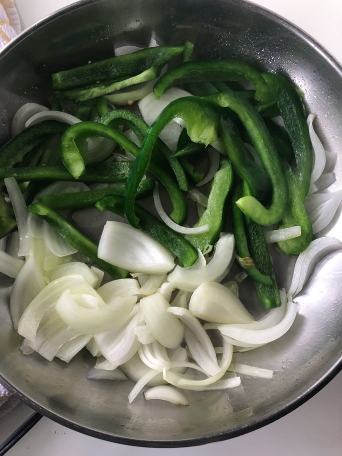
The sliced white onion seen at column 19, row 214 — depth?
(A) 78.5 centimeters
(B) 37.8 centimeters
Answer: (B)
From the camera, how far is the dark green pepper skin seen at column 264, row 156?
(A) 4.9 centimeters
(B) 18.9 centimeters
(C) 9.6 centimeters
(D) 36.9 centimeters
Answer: (D)
